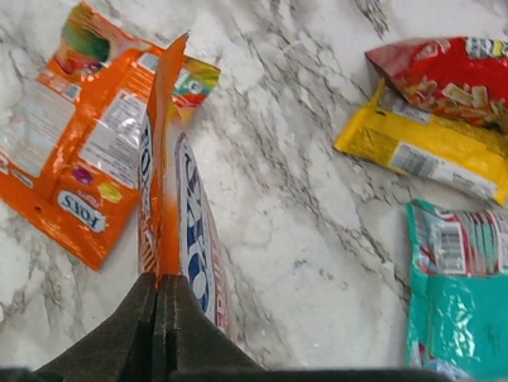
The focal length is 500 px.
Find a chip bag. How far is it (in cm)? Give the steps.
Position in the image: (60, 163)
Opposite edges: (30, 221), (150, 43)
Apparent size = sqrt((150 - 30)^2 + (221 - 43)^2) = 215 px
Physical size: about 16.5 cm
Depth = focal length * physical size / apparent size = 500 * 16.5 / 215 = 38.4 cm
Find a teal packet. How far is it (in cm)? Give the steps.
Position in the image: (498, 308)
Opposite edges: (496, 213), (496, 380)
Apparent size = 380 - 213 = 167 px
Physical size: about 11.2 cm
Depth = focal length * physical size / apparent size = 500 * 11.2 / 167 = 33.5 cm
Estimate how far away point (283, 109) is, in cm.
39.9
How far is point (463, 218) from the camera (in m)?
0.341
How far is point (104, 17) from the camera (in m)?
0.425
